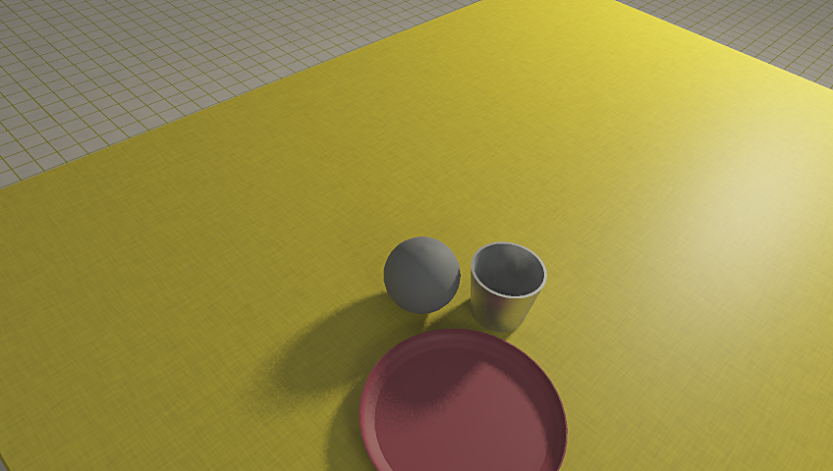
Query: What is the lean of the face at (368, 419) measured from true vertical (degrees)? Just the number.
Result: 60
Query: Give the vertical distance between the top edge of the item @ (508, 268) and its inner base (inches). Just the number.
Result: 2.1
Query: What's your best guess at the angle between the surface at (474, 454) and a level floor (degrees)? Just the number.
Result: 0
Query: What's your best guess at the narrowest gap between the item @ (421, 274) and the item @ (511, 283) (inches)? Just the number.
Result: 0.3
